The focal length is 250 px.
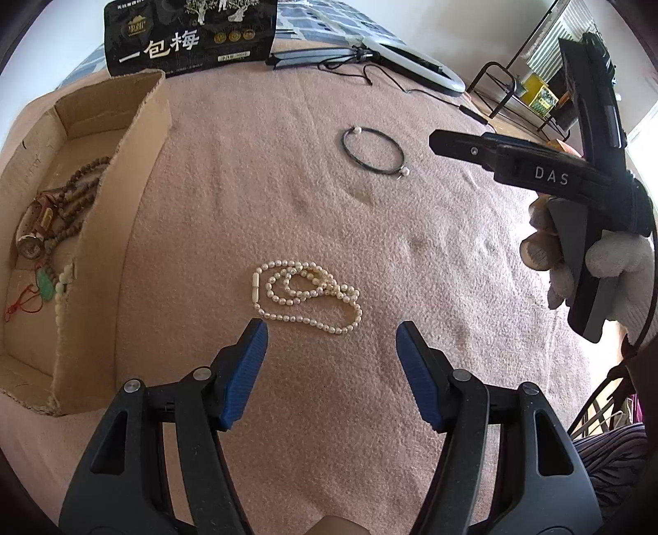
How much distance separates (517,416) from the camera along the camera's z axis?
4.8 cm

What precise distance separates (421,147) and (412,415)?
0.276 m

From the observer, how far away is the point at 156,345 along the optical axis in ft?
0.399

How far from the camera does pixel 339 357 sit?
0.151 metres

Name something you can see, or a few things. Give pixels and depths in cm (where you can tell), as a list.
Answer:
- pink blanket (246, 185): 18.4 cm
- pearl necklace (308, 294)
- cardboard box (119, 230): 12.0 cm

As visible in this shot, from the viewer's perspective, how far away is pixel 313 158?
8.38 inches

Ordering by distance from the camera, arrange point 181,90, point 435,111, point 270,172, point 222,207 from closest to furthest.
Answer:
point 222,207 → point 270,172 → point 181,90 → point 435,111

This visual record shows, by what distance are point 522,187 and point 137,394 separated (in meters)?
0.181

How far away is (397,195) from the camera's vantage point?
0.722ft

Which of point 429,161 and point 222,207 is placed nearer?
point 222,207

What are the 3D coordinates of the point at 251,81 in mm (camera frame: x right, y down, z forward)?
(-98, -220, 248)

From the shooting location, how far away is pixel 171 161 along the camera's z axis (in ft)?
0.573

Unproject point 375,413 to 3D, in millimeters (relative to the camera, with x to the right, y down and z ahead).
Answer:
(29, 100, 140)

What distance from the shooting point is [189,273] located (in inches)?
5.74

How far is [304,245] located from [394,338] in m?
0.089

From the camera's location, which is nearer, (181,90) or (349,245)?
(349,245)

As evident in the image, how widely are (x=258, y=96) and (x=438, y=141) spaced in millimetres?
207

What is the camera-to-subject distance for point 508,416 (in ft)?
0.173
